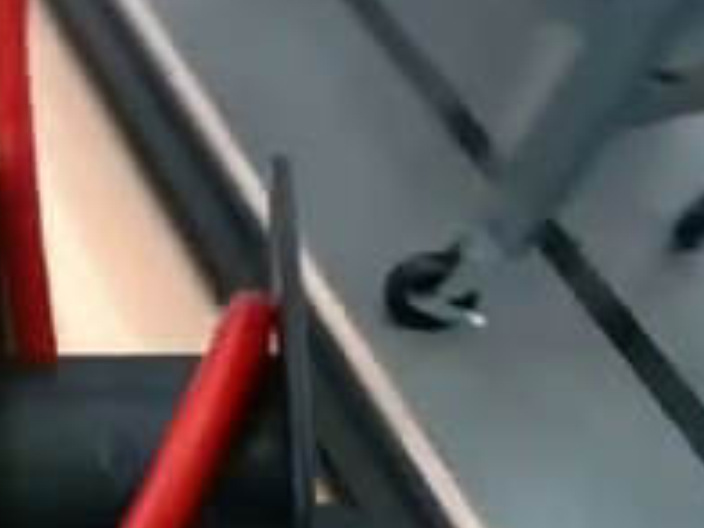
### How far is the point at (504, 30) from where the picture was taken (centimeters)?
221.6 centimeters

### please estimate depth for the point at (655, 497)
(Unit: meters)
1.521 meters

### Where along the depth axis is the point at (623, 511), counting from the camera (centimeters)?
148.5 centimeters

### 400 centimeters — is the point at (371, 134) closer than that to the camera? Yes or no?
yes

